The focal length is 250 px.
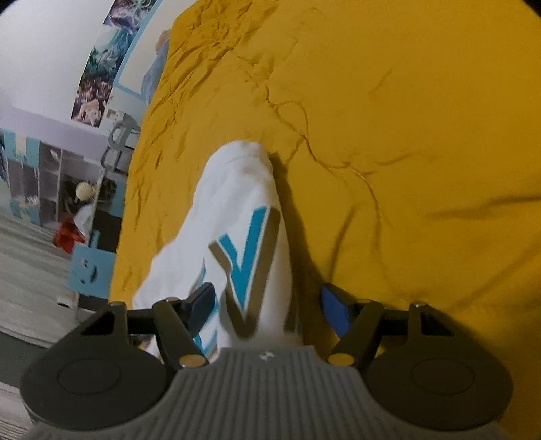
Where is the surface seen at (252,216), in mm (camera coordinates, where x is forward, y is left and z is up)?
(161, 9, 7)

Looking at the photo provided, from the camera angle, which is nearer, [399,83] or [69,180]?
[399,83]

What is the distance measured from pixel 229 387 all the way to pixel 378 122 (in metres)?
0.154

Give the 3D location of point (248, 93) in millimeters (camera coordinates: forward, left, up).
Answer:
(315, 26, 186)

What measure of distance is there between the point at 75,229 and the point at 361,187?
9.414ft

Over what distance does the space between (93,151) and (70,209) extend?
1150mm

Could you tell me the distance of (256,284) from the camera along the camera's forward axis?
0.135 metres

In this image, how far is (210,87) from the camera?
1.791 feet

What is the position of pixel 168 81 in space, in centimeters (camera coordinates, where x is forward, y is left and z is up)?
(93.7, 44.9, 66.3)

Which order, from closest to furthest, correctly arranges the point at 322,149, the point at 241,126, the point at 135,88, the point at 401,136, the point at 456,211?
the point at 456,211
the point at 401,136
the point at 322,149
the point at 241,126
the point at 135,88

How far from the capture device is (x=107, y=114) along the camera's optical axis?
62.33 inches

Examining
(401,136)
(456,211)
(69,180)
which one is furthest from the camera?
(69,180)

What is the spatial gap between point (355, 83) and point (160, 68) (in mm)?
1273

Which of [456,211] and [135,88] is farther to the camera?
[135,88]

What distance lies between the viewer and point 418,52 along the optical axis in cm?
11.3

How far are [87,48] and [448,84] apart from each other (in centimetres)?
205.6

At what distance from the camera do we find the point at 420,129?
110mm

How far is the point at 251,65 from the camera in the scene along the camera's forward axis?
1.165 ft

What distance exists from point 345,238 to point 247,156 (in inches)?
3.99

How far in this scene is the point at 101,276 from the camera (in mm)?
1620

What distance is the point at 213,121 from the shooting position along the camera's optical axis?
1.309ft

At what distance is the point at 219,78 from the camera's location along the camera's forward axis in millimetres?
506

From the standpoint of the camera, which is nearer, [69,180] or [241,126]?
[241,126]
